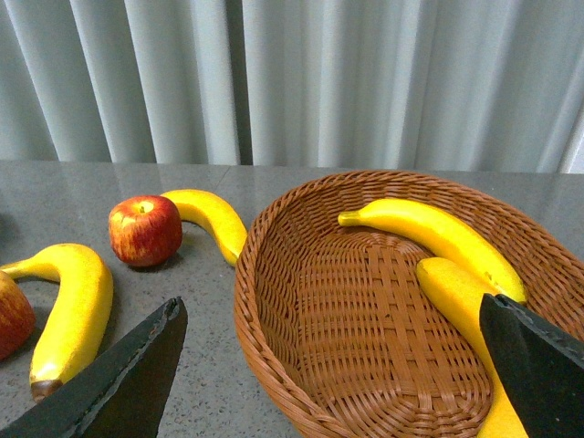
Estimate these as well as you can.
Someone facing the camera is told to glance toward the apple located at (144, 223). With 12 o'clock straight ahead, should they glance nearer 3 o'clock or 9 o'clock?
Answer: 3 o'clock
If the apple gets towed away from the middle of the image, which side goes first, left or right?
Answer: Left
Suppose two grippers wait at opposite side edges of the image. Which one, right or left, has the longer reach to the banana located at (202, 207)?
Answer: Right
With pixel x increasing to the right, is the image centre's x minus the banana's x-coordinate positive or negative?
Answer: Positive
